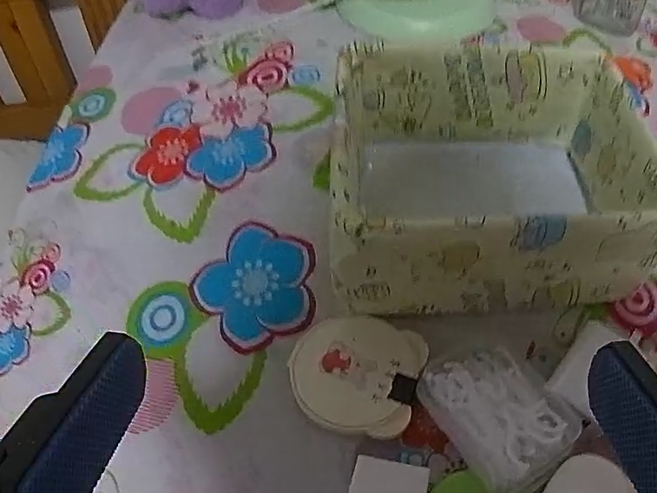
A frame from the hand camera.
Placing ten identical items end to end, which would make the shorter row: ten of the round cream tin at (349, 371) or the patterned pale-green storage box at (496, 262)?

The round cream tin

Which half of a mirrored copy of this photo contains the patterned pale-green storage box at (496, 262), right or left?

Left

